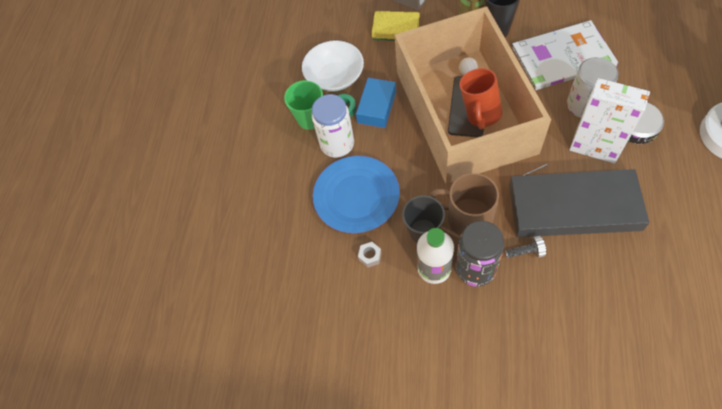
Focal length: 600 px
Prompt: Checking: how far is the cup at column 303, row 100 from the spot at pixel column 526, row 101? Roughly is fine.
Response: 0.5 meters

Prompt: What is the distance between the spot at pixel column 331, row 192 and the ball at column 467, row 65, measured point to point? Roughly is fine.
Response: 0.4 meters

Prompt: Where along the depth axis is the plate at column 356, row 194, counting from the camera? Roughly is fine.
Response: 1.2 meters

Prompt: Where along the depth axis is the bowl at column 333, row 65, counting from the camera? Roughly is fine.
Response: 1.3 meters

Prompt: Estimate how far from the lens the spot at pixel column 331, row 192 is. Roughly is fine.
Response: 1.2 meters

Prompt: Along the viewing direction, how far away is the spot at pixel column 198, row 198? Roughly is fine.
Response: 1.2 meters

